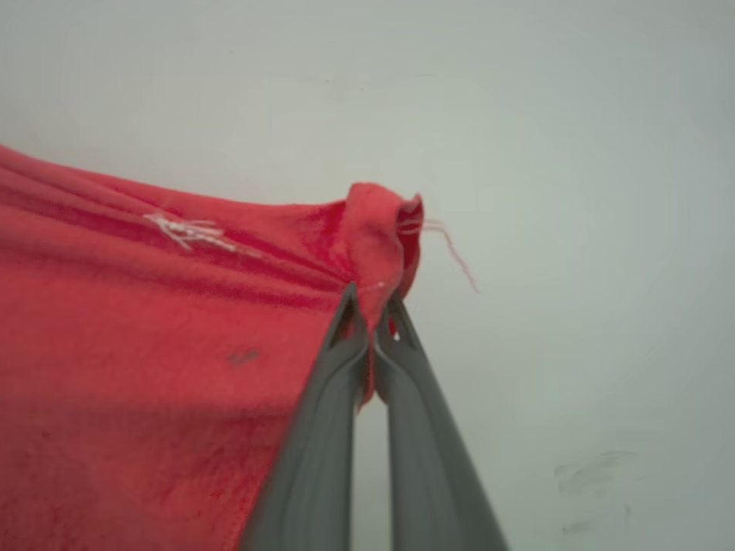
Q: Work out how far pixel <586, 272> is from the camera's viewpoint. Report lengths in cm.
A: 30.3
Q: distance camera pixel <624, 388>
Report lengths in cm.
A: 35.0
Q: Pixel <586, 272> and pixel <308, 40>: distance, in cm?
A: 27.1
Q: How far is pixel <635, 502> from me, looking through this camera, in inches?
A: 16.4
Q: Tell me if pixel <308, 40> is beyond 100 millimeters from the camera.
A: yes
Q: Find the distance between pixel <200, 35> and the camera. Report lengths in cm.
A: 23.0
